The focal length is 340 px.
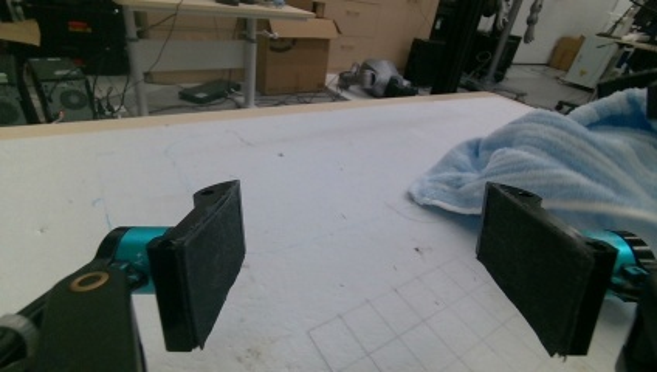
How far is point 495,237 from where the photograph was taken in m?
0.095

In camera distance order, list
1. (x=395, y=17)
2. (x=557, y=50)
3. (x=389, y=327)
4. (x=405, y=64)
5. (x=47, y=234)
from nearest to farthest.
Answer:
1. (x=389, y=327)
2. (x=47, y=234)
3. (x=395, y=17)
4. (x=405, y=64)
5. (x=557, y=50)

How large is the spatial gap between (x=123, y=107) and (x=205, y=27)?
63.3 centimetres

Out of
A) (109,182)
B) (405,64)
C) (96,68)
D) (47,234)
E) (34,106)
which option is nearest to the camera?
(47,234)

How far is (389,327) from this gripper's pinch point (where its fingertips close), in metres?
0.092

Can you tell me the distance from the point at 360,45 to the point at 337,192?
2874 millimetres

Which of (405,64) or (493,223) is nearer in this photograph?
(493,223)

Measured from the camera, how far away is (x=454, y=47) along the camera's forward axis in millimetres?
1431

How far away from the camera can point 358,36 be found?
2.822m

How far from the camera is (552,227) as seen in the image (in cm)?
7.3

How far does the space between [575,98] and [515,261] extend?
4.124 meters

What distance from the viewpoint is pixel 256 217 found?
235 mm

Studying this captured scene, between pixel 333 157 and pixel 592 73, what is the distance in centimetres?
431.3

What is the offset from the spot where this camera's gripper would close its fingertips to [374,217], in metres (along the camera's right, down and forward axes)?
(0.025, 0.017, 0.141)

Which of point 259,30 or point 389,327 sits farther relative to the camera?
point 259,30

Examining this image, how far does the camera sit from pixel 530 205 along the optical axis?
0.083 meters

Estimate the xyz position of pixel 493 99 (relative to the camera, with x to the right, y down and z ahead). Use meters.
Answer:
(0.307, -0.160, 0.624)

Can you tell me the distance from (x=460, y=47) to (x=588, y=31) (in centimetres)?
393.3

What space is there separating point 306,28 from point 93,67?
54.80 inches

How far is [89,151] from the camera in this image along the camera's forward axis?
0.277m

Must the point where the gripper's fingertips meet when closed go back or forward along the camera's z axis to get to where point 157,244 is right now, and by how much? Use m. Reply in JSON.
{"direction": "back", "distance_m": 0.047}

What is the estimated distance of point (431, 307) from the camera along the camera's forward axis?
18.9 cm

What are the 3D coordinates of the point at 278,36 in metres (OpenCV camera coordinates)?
(-0.323, -0.955, 2.141)

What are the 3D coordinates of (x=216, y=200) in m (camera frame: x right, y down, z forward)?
(-0.028, 0.004, 0.085)

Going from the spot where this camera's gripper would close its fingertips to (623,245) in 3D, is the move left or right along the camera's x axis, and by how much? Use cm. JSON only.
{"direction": "right", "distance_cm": 5.3}

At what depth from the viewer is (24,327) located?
2.14 inches

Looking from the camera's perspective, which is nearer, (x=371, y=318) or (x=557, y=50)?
(x=371, y=318)
